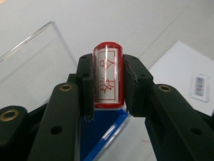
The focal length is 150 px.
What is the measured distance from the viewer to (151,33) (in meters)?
0.265

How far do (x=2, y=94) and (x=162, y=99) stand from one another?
0.223m

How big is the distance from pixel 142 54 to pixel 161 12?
0.113 m

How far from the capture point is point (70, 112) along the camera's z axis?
6.1cm

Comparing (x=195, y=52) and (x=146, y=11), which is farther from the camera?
(x=146, y=11)

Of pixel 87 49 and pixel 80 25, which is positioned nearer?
pixel 87 49

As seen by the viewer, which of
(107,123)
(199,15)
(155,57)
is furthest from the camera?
(199,15)

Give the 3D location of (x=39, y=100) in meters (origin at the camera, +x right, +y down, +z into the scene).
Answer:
(-0.097, 0.028, 0.202)

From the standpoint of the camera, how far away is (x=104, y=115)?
183 millimetres

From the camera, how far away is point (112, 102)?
0.100 metres

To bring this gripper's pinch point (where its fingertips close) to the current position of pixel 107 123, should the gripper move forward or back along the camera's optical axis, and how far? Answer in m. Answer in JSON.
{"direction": "forward", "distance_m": 0.071}

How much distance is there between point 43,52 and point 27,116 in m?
0.202

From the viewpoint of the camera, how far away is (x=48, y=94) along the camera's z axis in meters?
0.207

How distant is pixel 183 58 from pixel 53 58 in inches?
8.32

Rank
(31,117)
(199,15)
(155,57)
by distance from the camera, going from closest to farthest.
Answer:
(31,117) → (155,57) → (199,15)

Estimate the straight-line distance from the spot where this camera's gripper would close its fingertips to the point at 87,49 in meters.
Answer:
0.148

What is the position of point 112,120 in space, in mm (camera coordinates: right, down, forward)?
(7, 49, 181)

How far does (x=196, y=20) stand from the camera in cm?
28.4

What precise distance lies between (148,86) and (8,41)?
270 mm

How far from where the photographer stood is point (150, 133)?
0.082 meters

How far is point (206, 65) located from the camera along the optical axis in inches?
9.30

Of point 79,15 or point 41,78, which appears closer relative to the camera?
point 41,78

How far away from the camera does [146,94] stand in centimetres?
8.6

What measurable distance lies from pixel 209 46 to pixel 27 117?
29.5 centimetres

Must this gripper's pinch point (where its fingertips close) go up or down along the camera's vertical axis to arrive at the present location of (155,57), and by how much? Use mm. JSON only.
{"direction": "up", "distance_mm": 33}

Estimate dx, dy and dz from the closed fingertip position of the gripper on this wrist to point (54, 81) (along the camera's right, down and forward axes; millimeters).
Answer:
(-78, 6, 109)

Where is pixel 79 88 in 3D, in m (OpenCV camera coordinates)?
(-0.016, 0.005, 0.085)
